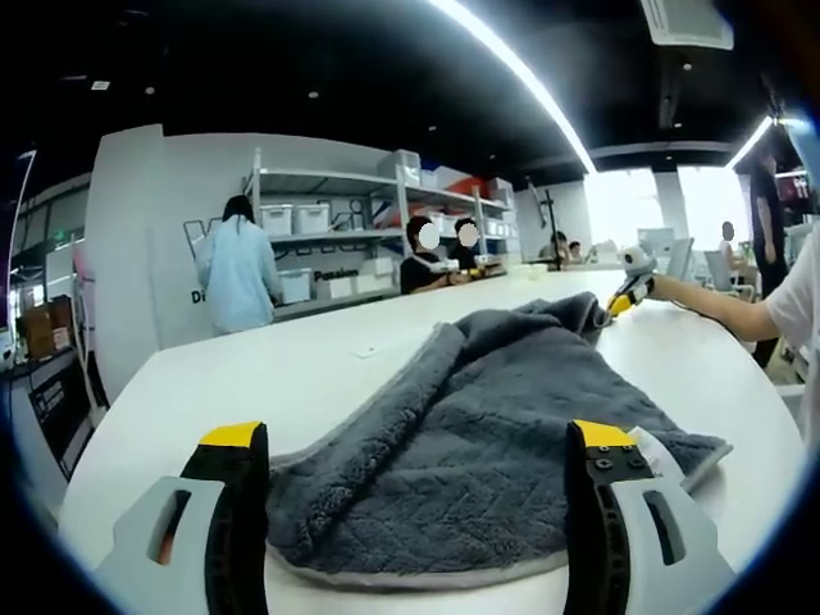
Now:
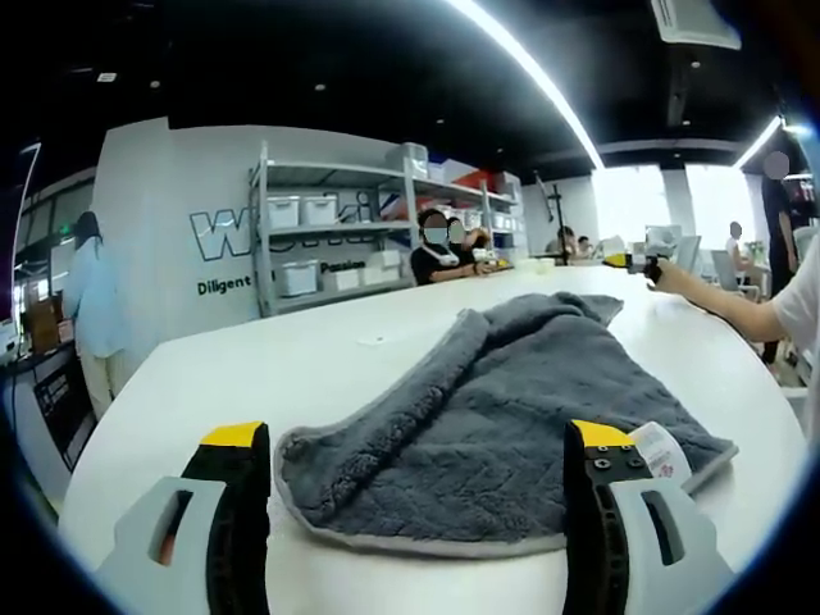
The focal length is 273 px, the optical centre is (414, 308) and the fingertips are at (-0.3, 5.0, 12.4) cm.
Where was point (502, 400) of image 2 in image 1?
[477, 415]
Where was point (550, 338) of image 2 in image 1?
[524, 350]
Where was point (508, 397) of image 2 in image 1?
[483, 412]
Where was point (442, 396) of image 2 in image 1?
[416, 418]
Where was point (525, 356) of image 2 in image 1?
[500, 370]
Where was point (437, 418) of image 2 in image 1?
[412, 440]
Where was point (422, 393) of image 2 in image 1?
[395, 418]
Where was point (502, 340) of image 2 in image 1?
[475, 353]
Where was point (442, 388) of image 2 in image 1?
[416, 411]
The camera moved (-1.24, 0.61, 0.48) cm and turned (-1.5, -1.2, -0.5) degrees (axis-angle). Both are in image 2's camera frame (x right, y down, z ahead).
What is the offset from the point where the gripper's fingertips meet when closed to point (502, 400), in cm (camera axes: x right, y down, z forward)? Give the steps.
Match in image 1: (477, 415)
Lens distortion: too large to triangulate
Estimated depth ≈ 19.2 cm
Right of the camera ≈ 6.7 cm
Down from the camera ≈ 7.0 cm
From the fingertips = (right, down, depth) - fingertips = (6.7, 7.0, 19.2) - (-0.3, 5.0, 12.4) = (7.0, 2.0, 6.8) cm
Would closing now pinch that exact spot? no
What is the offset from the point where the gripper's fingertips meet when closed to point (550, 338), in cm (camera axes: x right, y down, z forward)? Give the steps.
Match in image 1: (524, 350)
Lens distortion: too large to triangulate
Estimated depth ≈ 28.5 cm
Right of the camera ≈ 15.6 cm
Down from the camera ≈ 3.5 cm
From the fingertips = (right, down, depth) - fingertips = (15.6, 3.5, 28.5) - (-0.3, 5.0, 12.4) = (15.9, -1.5, 16.1) cm
Would closing now pinch that exact spot? no
